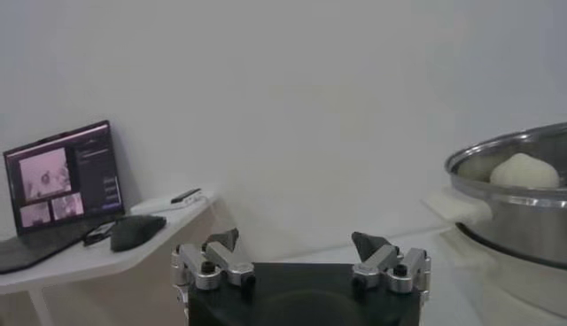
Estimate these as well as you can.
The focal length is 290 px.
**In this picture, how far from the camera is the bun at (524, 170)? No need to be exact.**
39 centimeters

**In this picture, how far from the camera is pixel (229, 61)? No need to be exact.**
68 centimeters

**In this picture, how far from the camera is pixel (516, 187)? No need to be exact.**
27 centimeters

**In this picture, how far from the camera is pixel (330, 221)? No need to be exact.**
70 centimeters

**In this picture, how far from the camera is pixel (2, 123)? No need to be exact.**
82 centimeters

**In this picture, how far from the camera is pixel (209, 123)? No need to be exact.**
71 centimeters

